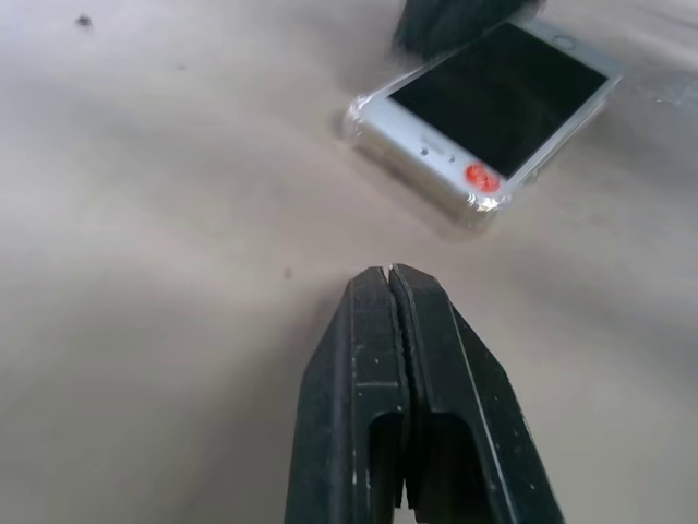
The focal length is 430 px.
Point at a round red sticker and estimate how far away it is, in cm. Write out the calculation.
Position in the image: (478, 177)
Opposite edges: (468, 166), (495, 190)
Size in the image = √((495 − 468)² + (190 − 166)²) = 36 px
True size ≈ 1.2 cm
Depth = focal length × true size ÷ size in the image = 430 × 1.2 ÷ 36 = 14.3 cm
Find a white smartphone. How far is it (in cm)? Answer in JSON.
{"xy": [469, 126], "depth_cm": 15.0}
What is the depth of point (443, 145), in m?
0.142
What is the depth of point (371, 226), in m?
0.124
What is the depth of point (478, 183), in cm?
13.4
